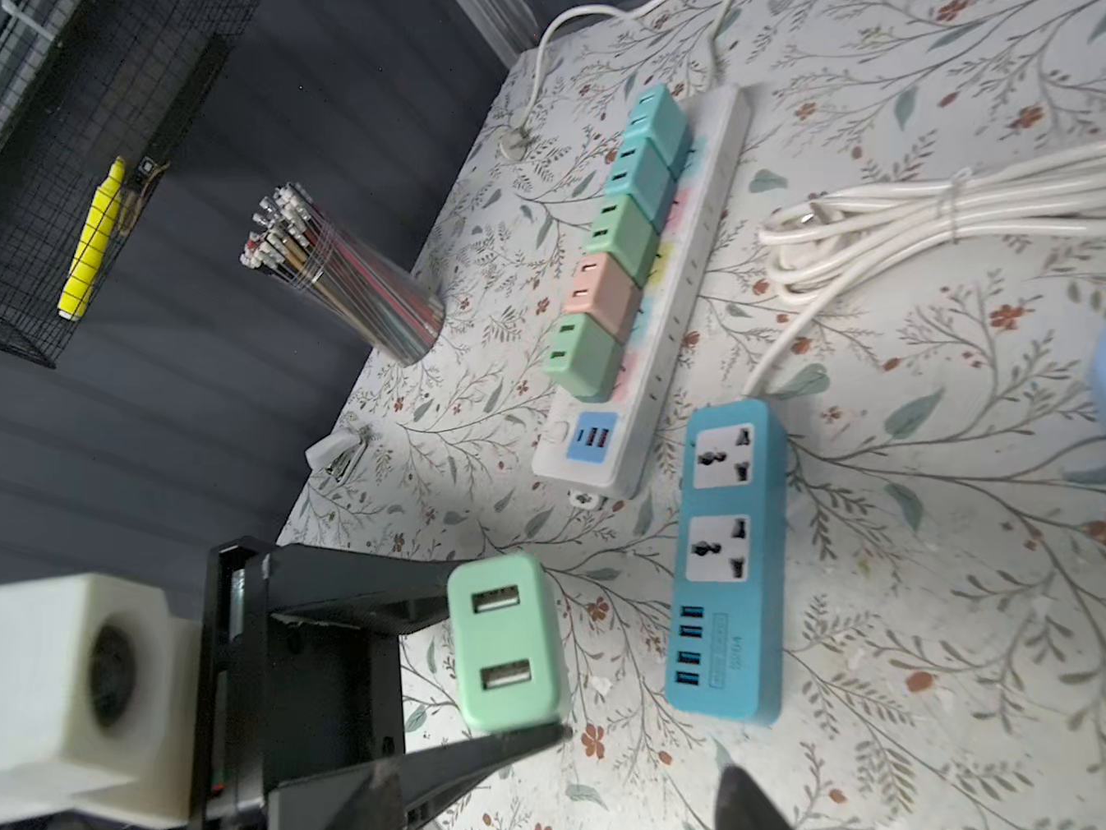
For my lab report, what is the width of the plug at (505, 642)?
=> 27 millimeters
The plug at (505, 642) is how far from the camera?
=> 141 millimeters
